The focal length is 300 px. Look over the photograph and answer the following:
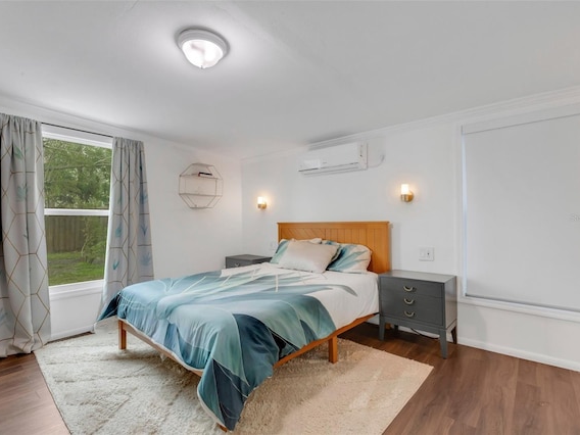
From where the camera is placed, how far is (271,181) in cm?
462

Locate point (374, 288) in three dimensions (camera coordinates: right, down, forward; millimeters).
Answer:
(828, 701, 3018)

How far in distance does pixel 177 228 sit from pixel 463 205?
343cm

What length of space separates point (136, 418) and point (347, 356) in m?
1.66

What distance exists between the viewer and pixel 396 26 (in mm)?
1707

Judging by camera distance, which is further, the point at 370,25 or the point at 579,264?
the point at 579,264

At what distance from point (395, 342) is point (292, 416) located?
5.15ft

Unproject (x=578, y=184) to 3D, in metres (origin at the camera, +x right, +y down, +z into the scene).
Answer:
(2.31, -0.27, 2.50)

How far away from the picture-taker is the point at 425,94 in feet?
8.58

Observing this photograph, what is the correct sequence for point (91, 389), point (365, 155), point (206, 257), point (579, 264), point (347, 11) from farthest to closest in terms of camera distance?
1. point (206, 257)
2. point (365, 155)
3. point (579, 264)
4. point (91, 389)
5. point (347, 11)

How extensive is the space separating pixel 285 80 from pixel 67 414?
2668 mm

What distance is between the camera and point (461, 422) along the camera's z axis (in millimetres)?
1817

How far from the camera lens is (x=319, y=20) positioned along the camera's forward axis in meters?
1.65

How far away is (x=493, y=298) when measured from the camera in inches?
113

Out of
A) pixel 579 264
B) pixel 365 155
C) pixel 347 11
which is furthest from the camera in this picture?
pixel 365 155

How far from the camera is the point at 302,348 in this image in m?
2.18

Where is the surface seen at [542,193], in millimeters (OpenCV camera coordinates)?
(2143, -205, 2644)

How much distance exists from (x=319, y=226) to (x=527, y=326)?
2.28 m

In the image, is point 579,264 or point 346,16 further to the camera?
point 579,264

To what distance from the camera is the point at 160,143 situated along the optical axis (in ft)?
12.8

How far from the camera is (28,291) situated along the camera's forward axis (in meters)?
2.65

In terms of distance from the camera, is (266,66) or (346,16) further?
(266,66)

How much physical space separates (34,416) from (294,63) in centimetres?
281
